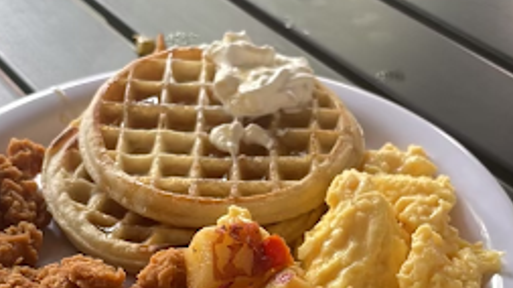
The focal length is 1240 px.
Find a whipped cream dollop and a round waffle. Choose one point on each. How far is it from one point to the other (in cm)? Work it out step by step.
Whipped cream dollop: at (258, 78), depth ≈ 47.9 cm
Round waffle: at (185, 159), depth ≈ 46.5 cm
Difference in the image plane ≈ 4.3 cm
Depth difference = 47.9 − 46.5 = 1.4 cm
Total distance = √(difference in the image plane² + depth difference²) = √(4.3² + 1.4²) = 4.5 cm
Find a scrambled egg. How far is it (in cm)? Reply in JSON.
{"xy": [406, 278], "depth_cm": 42.1}
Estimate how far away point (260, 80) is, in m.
0.478
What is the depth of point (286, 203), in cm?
44.9
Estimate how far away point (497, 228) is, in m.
0.442
